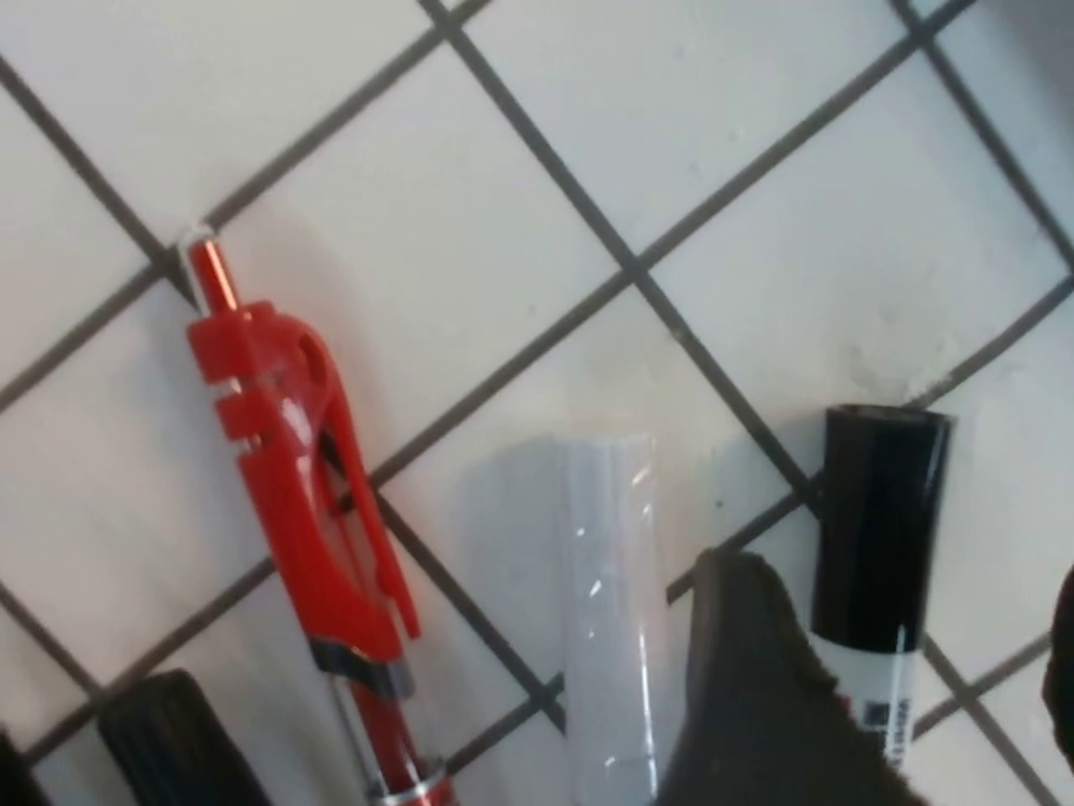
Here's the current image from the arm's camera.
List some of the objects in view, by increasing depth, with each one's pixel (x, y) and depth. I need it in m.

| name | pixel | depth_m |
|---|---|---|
| black marker | [885, 467] | 0.128 |
| red pen | [284, 403] | 0.128 |
| clear plastic tube | [618, 669] | 0.133 |

